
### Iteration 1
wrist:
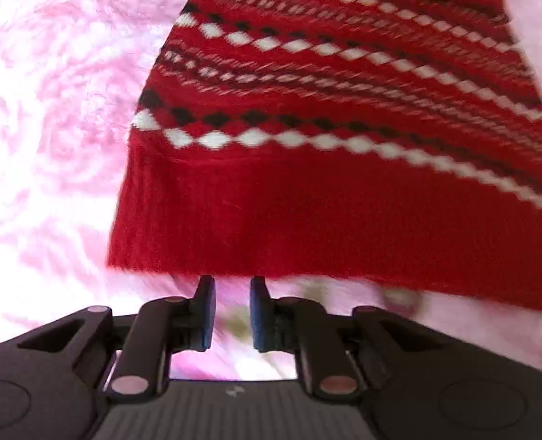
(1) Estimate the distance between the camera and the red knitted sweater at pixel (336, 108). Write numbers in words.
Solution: ten inches

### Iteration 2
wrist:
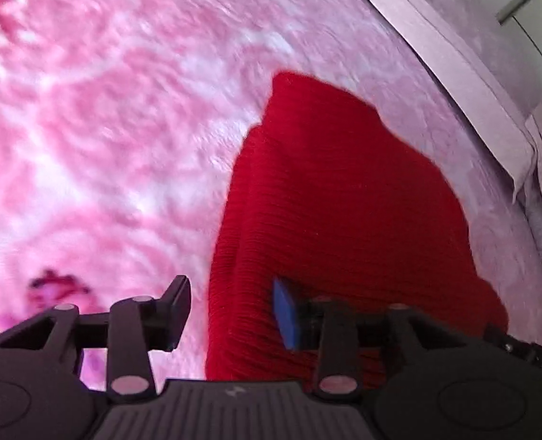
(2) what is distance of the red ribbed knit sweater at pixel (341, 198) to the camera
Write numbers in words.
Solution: eight inches
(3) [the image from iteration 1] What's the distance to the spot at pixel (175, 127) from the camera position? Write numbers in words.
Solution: nine inches
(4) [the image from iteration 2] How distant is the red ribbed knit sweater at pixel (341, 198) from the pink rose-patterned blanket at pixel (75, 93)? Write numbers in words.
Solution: seven inches
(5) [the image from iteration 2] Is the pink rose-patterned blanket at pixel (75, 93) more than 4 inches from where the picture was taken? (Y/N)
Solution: Y
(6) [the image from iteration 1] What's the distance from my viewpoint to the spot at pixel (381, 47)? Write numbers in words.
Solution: eleven inches
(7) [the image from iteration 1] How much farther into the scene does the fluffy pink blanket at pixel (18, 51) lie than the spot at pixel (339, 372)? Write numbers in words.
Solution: seven inches
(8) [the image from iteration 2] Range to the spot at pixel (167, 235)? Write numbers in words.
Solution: eight inches
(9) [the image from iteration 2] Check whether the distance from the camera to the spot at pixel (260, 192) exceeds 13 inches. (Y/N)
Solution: N
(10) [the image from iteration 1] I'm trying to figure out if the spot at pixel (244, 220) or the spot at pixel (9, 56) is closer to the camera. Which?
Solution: the spot at pixel (244, 220)
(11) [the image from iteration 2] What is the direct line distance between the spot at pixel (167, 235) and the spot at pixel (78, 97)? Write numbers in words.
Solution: four inches
